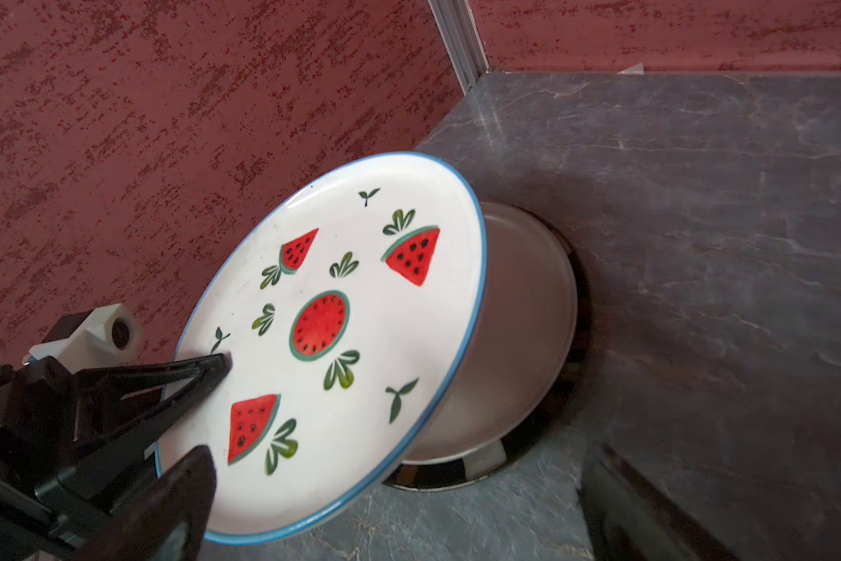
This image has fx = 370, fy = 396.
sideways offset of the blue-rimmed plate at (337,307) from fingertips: Left 2.7 cm
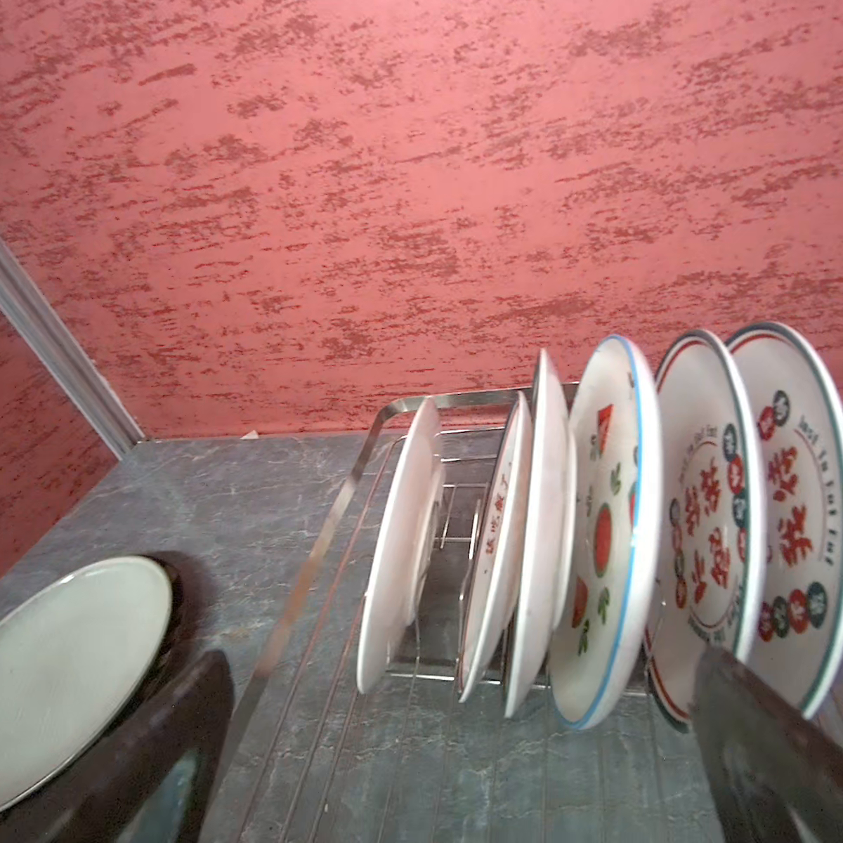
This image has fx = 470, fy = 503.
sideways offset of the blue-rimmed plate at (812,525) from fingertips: Right 15.0 cm
